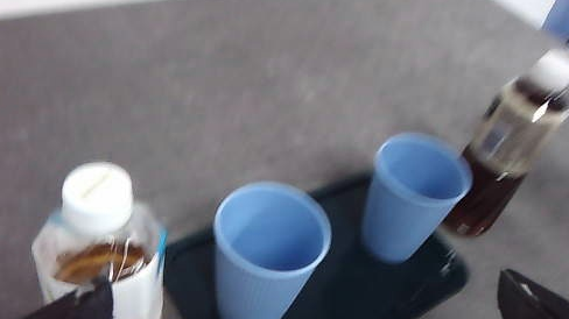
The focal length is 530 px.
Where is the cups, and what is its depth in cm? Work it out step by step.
Location: (268, 254)
Opposite edges: (217, 310), (300, 191)
Span in the image = √((300 − 217)² + (310 − 191)²) = 145 px
True span ≈ 11.9 cm
Distance from the camera = focal length × true span ÷ span in the image = 530 × 11.9 ÷ 145 = 43.5 cm
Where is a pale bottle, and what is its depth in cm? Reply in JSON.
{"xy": [135, 316], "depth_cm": 27.9}
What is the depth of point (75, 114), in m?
0.576
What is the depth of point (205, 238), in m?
0.496
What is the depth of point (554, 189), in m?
0.675
